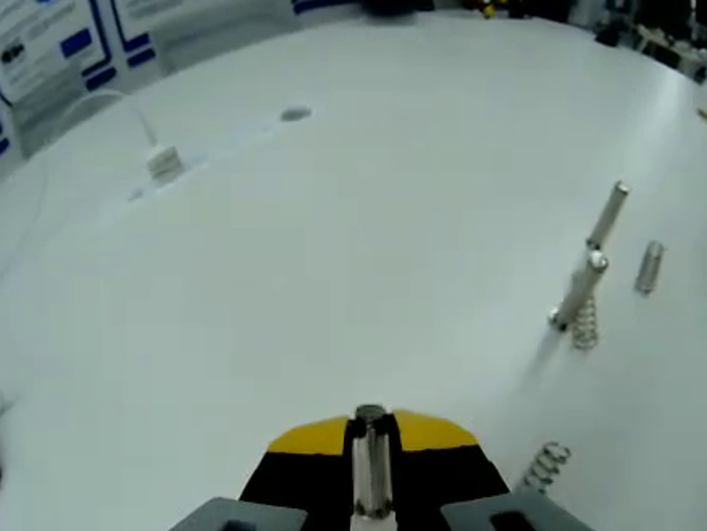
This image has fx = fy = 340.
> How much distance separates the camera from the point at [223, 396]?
The point at [223, 396] has a depth from the camera of 17.3 centimeters.
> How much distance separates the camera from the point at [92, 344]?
The point at [92, 344] has a depth from the camera of 19.7 centimeters.
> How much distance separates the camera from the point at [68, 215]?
The point at [68, 215] has a depth from the camera of 31.7 centimeters.
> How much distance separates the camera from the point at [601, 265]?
The point at [601, 265] has a depth from the camera of 13.7 centimeters.
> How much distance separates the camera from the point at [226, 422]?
The point at [226, 422] has a depth from the camera of 16.3 centimeters.
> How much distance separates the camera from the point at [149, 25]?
The point at [149, 25] has a depth from the camera of 125.7 centimeters.
